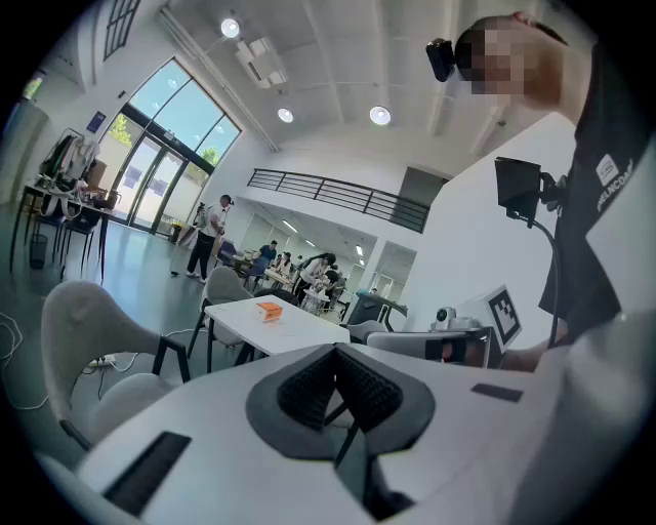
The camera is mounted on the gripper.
which of point x=327, y=191 and point x=229, y=321 does the camera see from farther away
point x=327, y=191
how far is point x=215, y=287 from point x=250, y=319 in real life
(in metres) Number only.
0.598
Of point x=250, y=319 and point x=349, y=125, which sits deeper in the scene?
point x=349, y=125
What depth would a depth sensor at the camera report for point x=215, y=287? (in metres) Number only.
1.017
In this image, which is closer: point x=440, y=336 or point x=298, y=213?
point x=440, y=336
Can you measure point x=440, y=336 to point x=327, y=191? (in metres) Number only.
4.642
